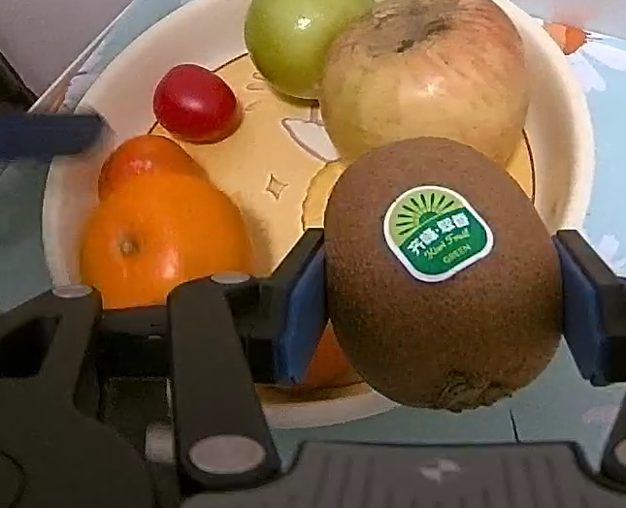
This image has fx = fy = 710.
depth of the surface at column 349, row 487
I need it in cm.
6.0 cm.
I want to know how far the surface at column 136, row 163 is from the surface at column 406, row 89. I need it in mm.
102 mm.
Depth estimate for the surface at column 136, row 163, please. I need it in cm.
25.4 cm.
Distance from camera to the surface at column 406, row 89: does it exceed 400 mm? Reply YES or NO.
NO.
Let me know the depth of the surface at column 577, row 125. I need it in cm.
22.6 cm.
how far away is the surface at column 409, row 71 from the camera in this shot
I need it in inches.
8.4 in.
